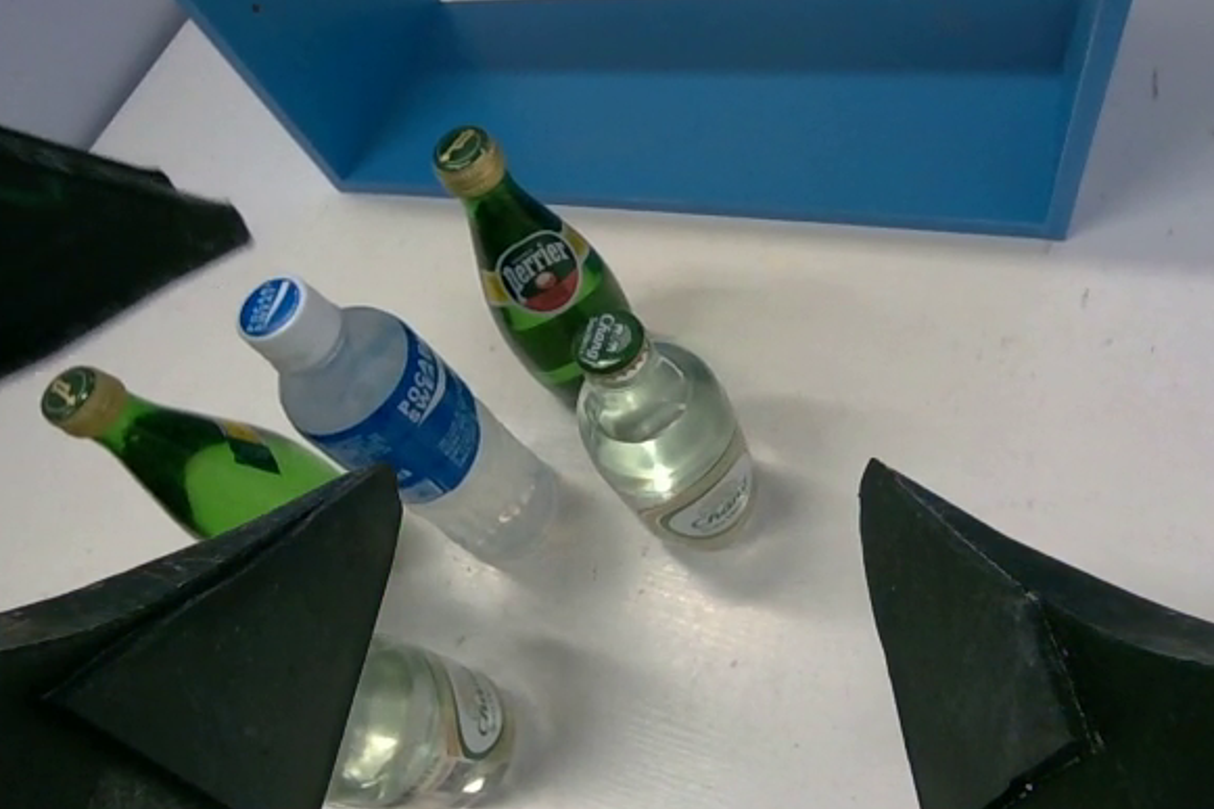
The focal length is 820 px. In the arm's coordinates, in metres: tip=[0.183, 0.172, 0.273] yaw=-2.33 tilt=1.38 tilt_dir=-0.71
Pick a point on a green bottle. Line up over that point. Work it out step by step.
Green bottle: pixel (216, 473)
Spot straight below the gripper: (801, 693)
Error right in the picture ≈ -0.245 m
Error up in the picture ≈ 0.086 m
Picture right, in the arm's axes = (cos(yaw), sin(yaw)) = (cos(-2.33), sin(-2.33)) = (-0.688, -0.725)
Picture up, in the arm's axes = (-sin(yaw), cos(yaw)) = (0.725, -0.688)
Move = error right × picture right + error up × picture up = -0.245 × (-0.688, -0.725) + 0.086 × (0.725, -0.688) = (0.231, 0.118) m
New position = tip + move = (0.183, 0.172) + (0.231, 0.118) = (0.414, 0.290) m
Distance to move = √(0.231² + 0.118²) = 0.259 m
Lined up to begin with (within 0.02 m)? 0.259 ≥ 0.02, so no
